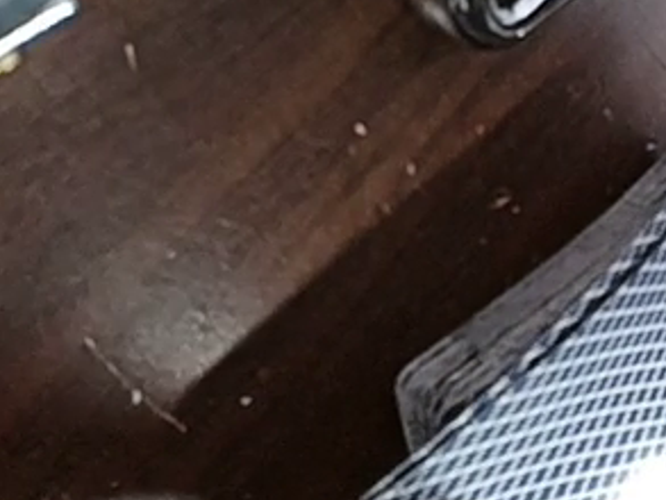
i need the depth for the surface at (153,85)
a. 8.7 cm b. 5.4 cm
a.
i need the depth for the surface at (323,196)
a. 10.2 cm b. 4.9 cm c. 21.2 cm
a.
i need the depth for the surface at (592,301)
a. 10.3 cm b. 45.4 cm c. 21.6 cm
a.
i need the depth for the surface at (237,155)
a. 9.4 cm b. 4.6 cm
a.
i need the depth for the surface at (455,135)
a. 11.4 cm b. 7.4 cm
a.
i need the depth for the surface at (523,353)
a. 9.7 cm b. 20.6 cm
a.
